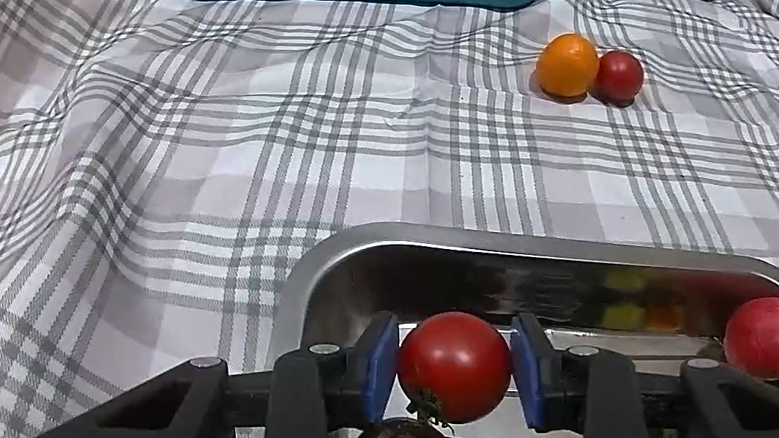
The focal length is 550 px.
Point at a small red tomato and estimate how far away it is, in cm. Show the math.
Pixel: (619, 75)
Edge pixels: (613, 106), (625, 51)
Apparent span = √((625 − 613)² + (106 − 51)²) = 56 px
True span ≈ 3.7 cm
Depth = focal length × true span ÷ apparent span = 550 × 3.7 ÷ 56 = 36.3 cm
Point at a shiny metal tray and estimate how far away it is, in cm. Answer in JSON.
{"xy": [528, 242], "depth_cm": 23.4}
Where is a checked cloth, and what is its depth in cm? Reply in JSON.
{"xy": [235, 130], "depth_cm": 28.0}
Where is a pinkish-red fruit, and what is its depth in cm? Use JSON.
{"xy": [764, 338], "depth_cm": 21.9}
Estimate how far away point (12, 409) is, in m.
0.113
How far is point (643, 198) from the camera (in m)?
0.286
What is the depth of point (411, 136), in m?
0.296
